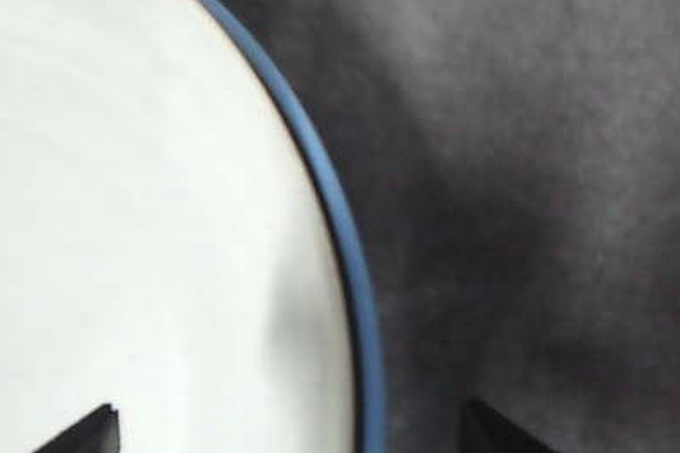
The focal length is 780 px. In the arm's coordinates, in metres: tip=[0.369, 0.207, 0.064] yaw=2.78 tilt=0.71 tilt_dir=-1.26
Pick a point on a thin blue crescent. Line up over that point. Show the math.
Thin blue crescent: pixel (359, 347)
Spot straight below the gripper: (335, 423)
Offset right in the image ~ 0.008 m
Offset up in the image ~ 0.013 m
Image right, in the arm's axes = (cos(yaw), sin(yaw)) = (cos(2.78), sin(2.78)) = (-0.935, 0.354)
Image up, in the arm's axes = (-sin(yaw), cos(yaw)) = (-0.354, -0.935)
Move = offset right * image right + offset up * image up = 0.008 * (-0.935, 0.354) + 0.013 * (-0.354, -0.935) = (-0.012, -0.009) m
Target = tip + move = (0.369, 0.207) + (-0.012, -0.009) = (0.357, 0.198) m
Length of the move = sqrt((-0.012)**2 + (-0.009)**2) = 0.015 m
Lined up to begin with (within 0.02 m)? 0.015 < 0.02, so yes
